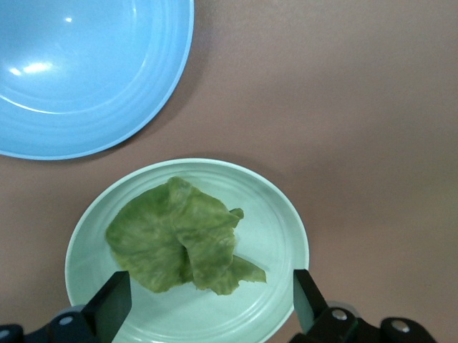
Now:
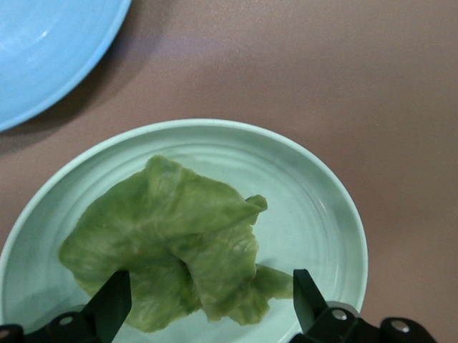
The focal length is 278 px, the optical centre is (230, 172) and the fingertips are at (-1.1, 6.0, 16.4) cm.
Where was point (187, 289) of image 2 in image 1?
[185, 266]
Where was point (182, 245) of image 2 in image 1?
[186, 236]
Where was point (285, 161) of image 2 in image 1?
[260, 188]
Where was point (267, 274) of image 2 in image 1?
[240, 262]
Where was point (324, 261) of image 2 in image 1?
[281, 259]
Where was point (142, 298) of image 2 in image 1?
[155, 269]
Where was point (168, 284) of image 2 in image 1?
[173, 261]
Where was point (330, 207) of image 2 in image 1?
[287, 222]
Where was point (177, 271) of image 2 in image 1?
[180, 253]
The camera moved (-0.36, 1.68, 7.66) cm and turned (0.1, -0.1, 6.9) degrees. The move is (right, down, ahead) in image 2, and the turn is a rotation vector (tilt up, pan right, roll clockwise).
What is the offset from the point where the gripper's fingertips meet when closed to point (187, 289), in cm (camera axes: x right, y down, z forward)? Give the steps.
Match in image 1: (185, 266)
Lens distortion: small
Corrected for the turn = (185, 266) rotated by (-0.1, 0.1, -6.9) degrees = (197, 271)
Shift in y = 271 - 289 = -18 px
Pixels from centre = 271 - 172 = 99 px
Depth = (focal length × move down - pixels from centre × move ahead) / shift = (278 × 1.68 - 99 × 7.66) / (-18) = (467.04 - 758.34) / (-18) = -291.3 / (-18) = 16.2 cm
Right of the camera = (x - centre x) × depth / focal length = (187 - 230) × 16.2 / 278 = -2.5 cm
Down from the camera = (y - centre y) × depth / focal length = (289 - 172) × 16.2 / 278 = 6.8 cm
From the fingertips = (right, down, depth) - fingertips = (-2.5, 6.8, 16.2) - (-1.1, 6.0, 16.4) = (-1.4, 0.8, -0.2) cm
Is that point where the fingertips would close? yes
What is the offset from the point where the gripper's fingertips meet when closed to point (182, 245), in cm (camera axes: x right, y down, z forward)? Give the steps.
Match in image 1: (186, 236)
Lens distortion: small, but the shift is too small to rely on once the turn is undone
Depth by eye ≈ 14.2 cm
Right of the camera = (x - centre x) × depth / focal length = (182 - 230) × 14.2 / 278 = -2.5 cm
Down from the camera = (y - centre y) × depth / focal length = (245 - 172) × 14.2 / 278 = 3.7 cm
From the fingertips = (right, down, depth) - fingertips = (-2.5, 3.7, 14.2) - (-1.1, 6.0, 16.4) = (-1.4, -2.3, -2.2) cm
Is that point where the fingertips would close? no
